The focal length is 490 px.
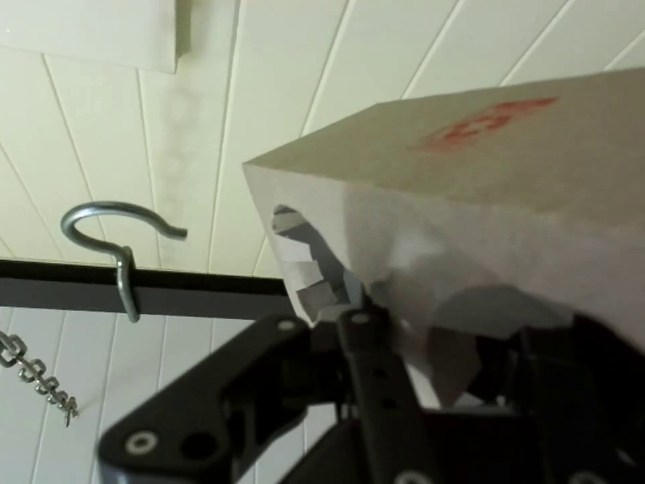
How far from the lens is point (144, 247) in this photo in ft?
2.550

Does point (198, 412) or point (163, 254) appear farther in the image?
point (163, 254)

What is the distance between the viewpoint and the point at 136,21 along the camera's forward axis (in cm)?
37.3

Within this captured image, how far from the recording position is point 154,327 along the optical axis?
2.722 feet

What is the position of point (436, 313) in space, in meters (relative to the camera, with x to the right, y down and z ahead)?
(0.030, 0.019, 0.134)

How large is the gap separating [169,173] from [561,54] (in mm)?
428

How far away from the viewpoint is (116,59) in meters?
0.406

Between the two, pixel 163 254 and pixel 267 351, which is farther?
pixel 163 254

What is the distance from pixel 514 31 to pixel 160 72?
0.302 m

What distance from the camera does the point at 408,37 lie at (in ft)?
1.394

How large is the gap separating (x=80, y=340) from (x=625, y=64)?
0.813 m

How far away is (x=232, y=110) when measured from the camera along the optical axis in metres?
0.495

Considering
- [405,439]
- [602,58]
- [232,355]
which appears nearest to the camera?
[405,439]

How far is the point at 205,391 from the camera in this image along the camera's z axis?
0.326 ft

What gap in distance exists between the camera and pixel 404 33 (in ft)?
1.379

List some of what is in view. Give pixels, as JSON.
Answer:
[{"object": "chain", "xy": [32, 370]}, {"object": "metal S-hook", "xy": [126, 258]}, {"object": "dark rail", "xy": [203, 296]}]

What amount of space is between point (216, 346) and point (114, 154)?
0.406 m

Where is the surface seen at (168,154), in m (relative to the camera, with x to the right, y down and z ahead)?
(-0.177, -0.101, 0.558)
